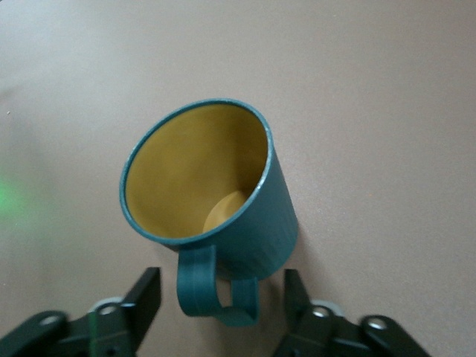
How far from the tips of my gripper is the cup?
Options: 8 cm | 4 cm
8 cm
